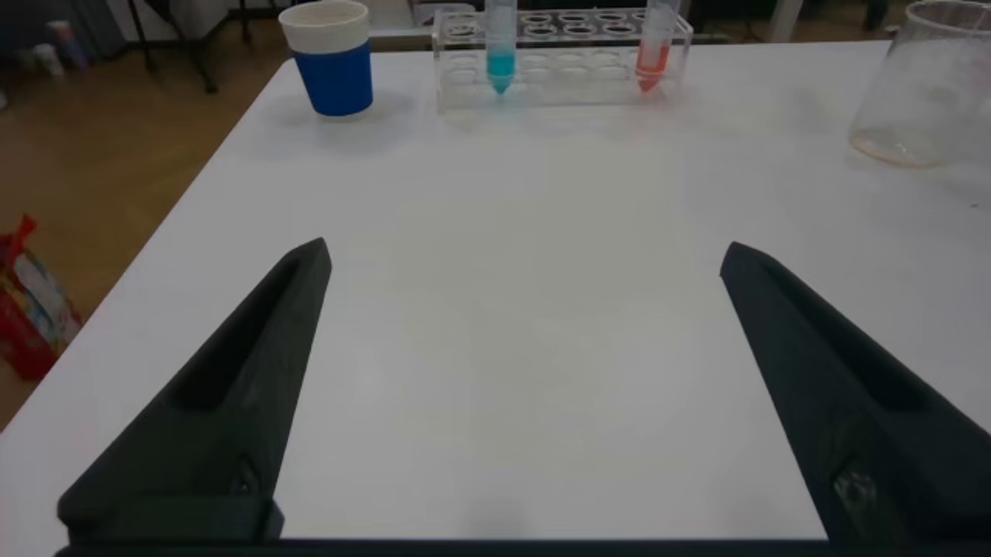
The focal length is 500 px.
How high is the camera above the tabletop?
9.0 inches.

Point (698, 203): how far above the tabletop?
0.0 inches.

